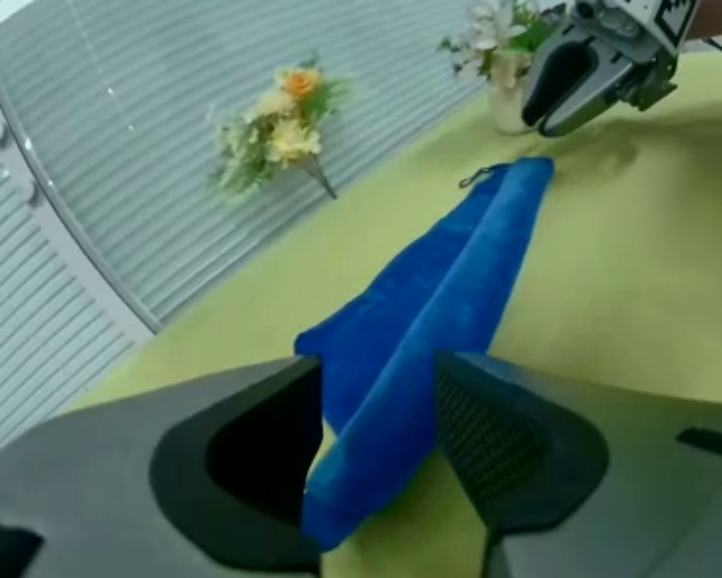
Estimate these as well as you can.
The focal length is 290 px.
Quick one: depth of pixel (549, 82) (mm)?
Depth: 207 mm.
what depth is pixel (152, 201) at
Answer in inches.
Pixel (152, 201) sits about 14.7 in away.
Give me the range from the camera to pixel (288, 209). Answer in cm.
Estimated at 48.6 cm.
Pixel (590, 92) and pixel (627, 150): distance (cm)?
About 8.1 cm apart.
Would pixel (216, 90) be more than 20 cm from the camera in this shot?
yep
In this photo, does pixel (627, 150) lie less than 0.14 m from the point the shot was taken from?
nope
